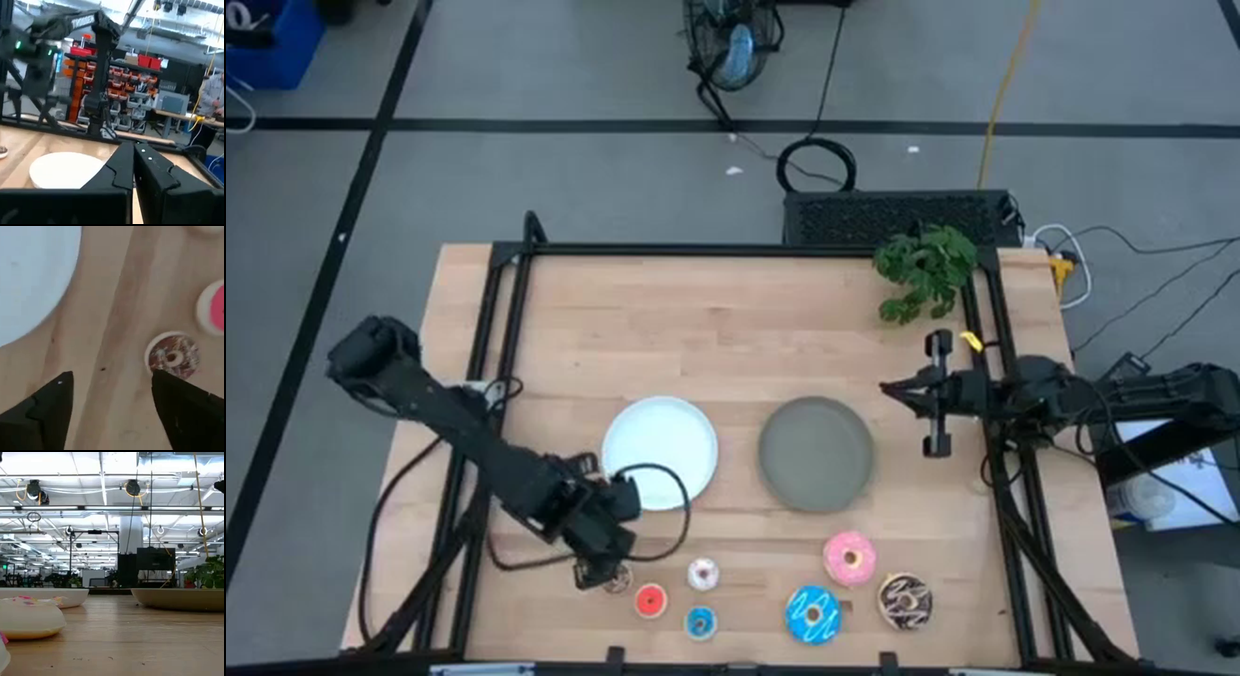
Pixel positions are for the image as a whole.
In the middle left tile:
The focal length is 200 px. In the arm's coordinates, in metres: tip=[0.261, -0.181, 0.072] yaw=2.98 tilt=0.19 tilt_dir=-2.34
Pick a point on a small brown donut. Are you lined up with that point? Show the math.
Small brown donut: at (172, 355)
Going straight down, the gripper lands at: (93, 341)
Error right in the image ≈ 0.079 m
Error up in the image ≈ -0.014 m
Image right, in the arm's axes = (cos(yaw), sin(yaw)) = (cos(2.98), sin(2.98)) = (-0.987, 0.161)
Image up, in the arm's axes = (-sin(yaw), cos(yaw)) = (-0.161, -0.987)
Move = error right × image right + error up × image up = 0.079 × (-0.987, 0.161) + (-0.014) × (-0.161, -0.987) = (-0.076, 0.027) m
Target = tip + move = (0.261, -0.181) + (-0.076, 0.027) = (0.185, -0.154) m
Distance to move = √((-0.076)² + 0.027²) = 0.081 m
Lined up (within 0.02 m)? 0.081 ≥ 0.02, so no
